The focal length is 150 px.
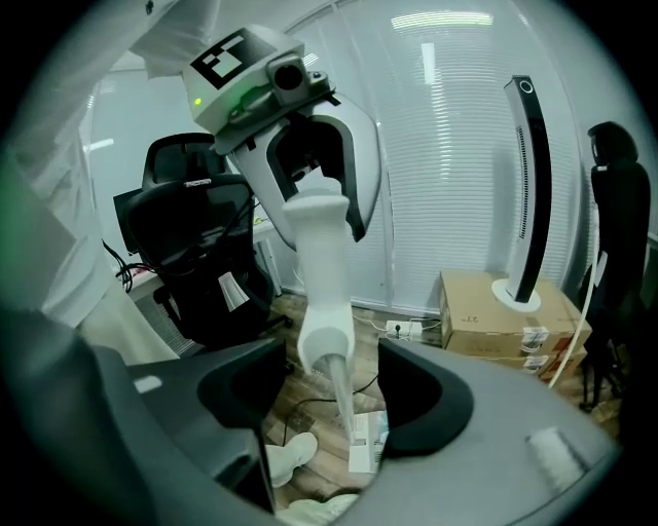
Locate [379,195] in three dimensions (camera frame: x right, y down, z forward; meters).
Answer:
(0.295, -0.378, 0.819)

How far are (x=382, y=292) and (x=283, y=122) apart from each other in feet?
3.615

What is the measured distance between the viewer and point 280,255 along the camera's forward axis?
147.5 centimetres

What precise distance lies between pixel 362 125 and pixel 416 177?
803 mm

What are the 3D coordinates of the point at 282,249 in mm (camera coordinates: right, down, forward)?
(-425, -123, 1423)

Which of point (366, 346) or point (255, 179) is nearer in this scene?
point (255, 179)

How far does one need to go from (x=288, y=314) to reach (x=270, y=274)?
1.580 feet

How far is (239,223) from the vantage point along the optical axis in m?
0.616

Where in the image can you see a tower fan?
[528, 186]

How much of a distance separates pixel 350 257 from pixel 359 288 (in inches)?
9.96

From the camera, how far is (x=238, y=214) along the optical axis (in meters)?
0.597

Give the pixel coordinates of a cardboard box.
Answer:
[504,307]

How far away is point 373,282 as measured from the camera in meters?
1.063

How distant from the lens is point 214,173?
0.440m

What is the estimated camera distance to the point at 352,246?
3.394 feet

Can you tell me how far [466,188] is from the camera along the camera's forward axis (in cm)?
57.7

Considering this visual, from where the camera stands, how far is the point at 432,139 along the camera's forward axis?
22.18 inches

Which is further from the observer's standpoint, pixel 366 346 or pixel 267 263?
pixel 267 263
